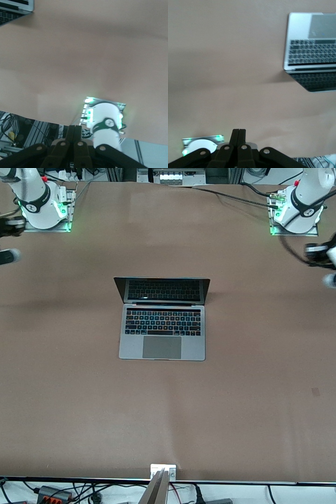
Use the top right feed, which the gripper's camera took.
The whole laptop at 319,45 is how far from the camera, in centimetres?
54.8 cm.

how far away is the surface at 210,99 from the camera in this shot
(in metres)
0.575 m.

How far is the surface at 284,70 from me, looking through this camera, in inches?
22.7 in.

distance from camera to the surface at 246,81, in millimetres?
568 mm.

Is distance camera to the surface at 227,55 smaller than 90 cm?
Yes.

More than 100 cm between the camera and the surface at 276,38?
No.

